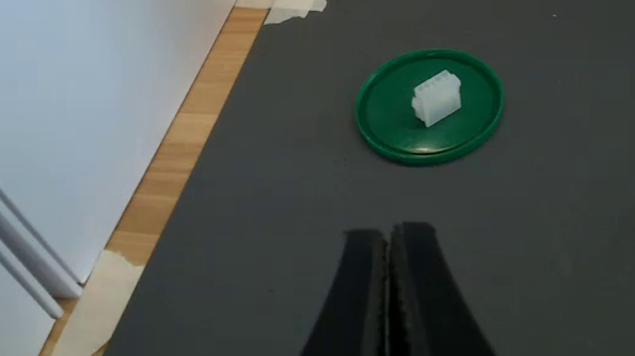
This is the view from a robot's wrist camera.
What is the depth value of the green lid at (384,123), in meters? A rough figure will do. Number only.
0.44
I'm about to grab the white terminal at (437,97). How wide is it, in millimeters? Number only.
31
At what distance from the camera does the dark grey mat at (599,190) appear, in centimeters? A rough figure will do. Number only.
38
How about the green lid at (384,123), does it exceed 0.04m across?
Yes
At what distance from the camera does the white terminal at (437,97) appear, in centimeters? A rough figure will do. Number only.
42
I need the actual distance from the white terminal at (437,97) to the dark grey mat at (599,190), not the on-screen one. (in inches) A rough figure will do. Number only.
4
